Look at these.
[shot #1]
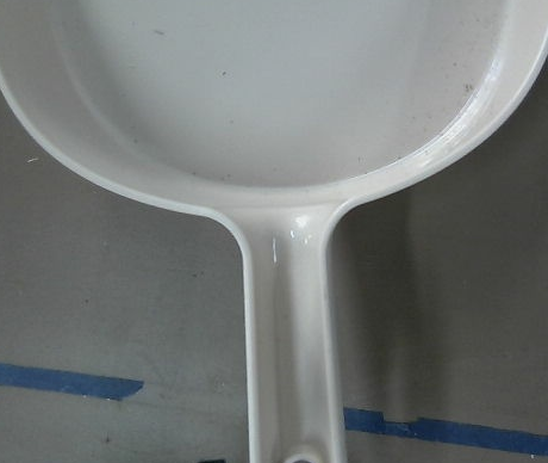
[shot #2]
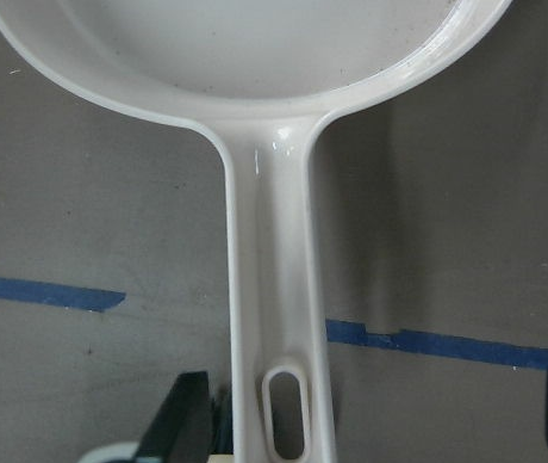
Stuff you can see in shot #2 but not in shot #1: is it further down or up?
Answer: down
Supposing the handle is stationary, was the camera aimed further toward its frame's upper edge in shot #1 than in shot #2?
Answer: yes
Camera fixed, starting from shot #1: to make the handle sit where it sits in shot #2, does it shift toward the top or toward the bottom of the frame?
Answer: toward the top
